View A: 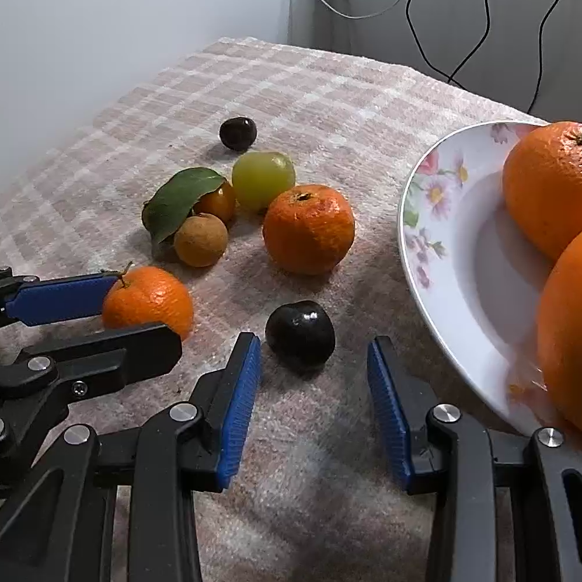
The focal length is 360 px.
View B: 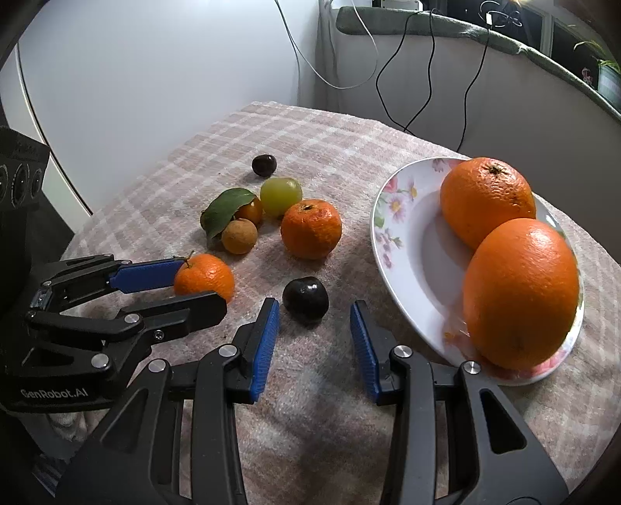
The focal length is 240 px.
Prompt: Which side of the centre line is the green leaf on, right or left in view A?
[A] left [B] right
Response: [A] left

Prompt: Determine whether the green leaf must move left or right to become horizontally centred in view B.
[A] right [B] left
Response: [A] right

